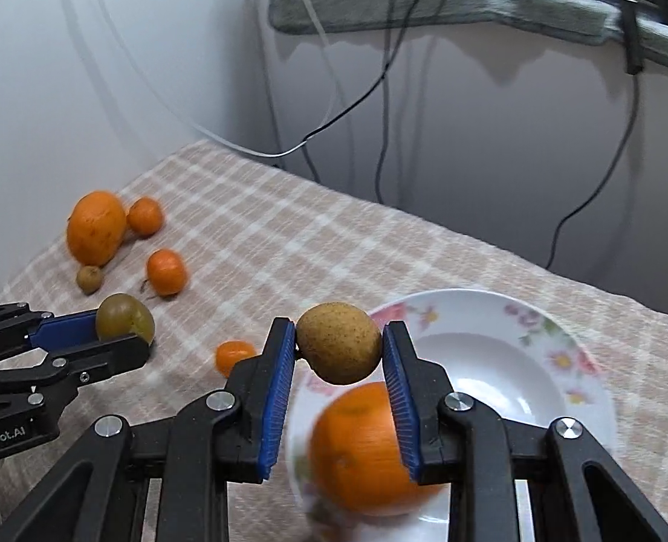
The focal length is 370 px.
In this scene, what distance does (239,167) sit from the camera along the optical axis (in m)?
0.407

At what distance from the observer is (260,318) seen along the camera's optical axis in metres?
0.268

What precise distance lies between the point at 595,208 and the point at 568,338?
9.67 inches

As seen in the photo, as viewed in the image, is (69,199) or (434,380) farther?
(69,199)

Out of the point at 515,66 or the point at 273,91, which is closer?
the point at 515,66

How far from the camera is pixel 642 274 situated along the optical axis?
345 mm

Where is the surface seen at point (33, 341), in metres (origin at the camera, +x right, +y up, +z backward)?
(-0.161, -0.042, -0.150)

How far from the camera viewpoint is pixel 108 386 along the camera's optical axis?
23.1 cm

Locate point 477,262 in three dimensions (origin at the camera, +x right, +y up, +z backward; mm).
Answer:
(115, 5, -283)

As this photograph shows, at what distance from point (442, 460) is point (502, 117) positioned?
387mm

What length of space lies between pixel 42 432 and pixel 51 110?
368 millimetres

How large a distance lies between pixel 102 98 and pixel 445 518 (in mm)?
502

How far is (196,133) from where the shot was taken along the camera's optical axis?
1.579ft

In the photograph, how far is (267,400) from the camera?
0.083 meters

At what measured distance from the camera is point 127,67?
34.9 cm

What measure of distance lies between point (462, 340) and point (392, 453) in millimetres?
113

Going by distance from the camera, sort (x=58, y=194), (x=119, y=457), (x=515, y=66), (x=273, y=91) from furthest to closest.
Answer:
(x=273, y=91)
(x=58, y=194)
(x=515, y=66)
(x=119, y=457)

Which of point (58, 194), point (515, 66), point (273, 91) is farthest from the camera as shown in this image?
point (273, 91)

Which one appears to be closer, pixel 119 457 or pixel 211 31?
pixel 119 457

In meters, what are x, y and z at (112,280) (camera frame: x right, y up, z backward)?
(-0.208, -0.013, -0.307)

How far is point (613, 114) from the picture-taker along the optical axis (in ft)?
0.873

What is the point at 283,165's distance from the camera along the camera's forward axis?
0.643m

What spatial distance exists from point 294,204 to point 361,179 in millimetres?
236
